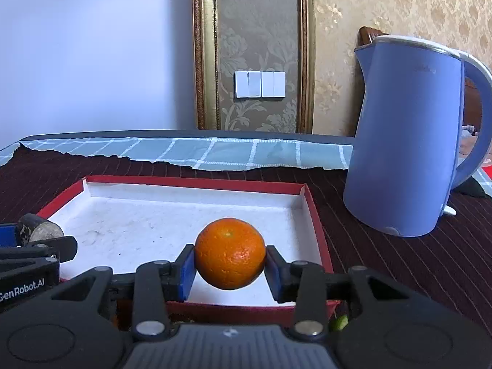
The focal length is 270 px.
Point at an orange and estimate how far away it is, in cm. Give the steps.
Position in the image: (229, 252)
Opposite edges: (194, 254), (266, 254)
Size in the image = 266 - 194 = 72 px
Real size ≈ 3.6 cm
Distance = focal length · real size / size in the image = 270 · 3.6 / 72 = 13.5 cm
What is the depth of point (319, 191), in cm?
37.7
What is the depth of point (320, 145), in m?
0.541
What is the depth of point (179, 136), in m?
0.623
